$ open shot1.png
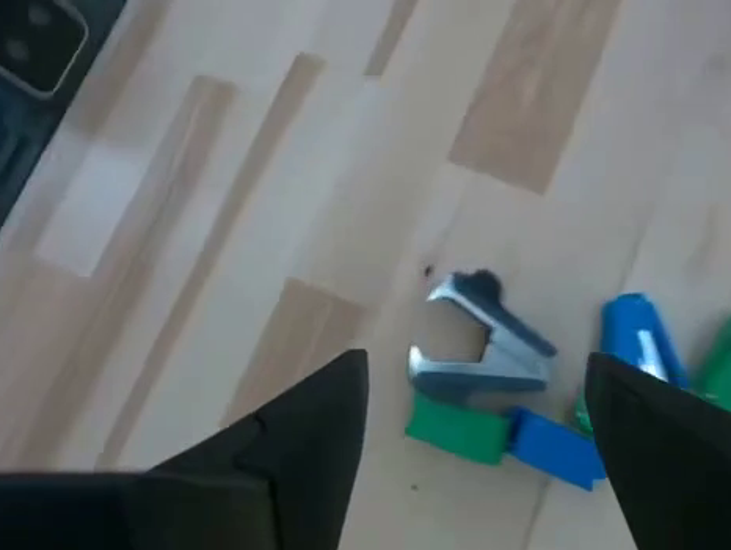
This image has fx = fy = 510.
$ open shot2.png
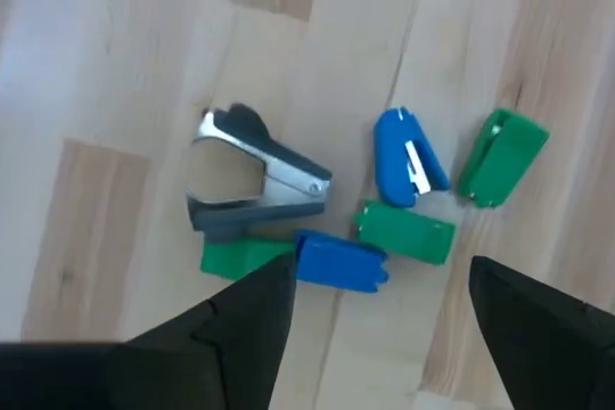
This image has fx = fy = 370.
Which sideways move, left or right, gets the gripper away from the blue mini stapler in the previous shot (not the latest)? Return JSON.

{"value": "left"}

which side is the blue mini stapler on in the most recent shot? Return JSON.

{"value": "right"}

